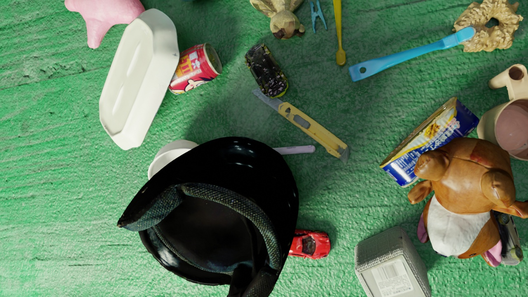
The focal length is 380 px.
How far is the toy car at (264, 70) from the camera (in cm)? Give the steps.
Endpoints: (251, 47), (281, 96)
Physical size ~ 10.0 cm
Apparent size = sqrt((281 - 251)**2 + (96 - 47)**2) = 57 px
Distance from the camera = focal length * physical size / apparent size = 380 * 10.0 / 57 = 66.7 cm
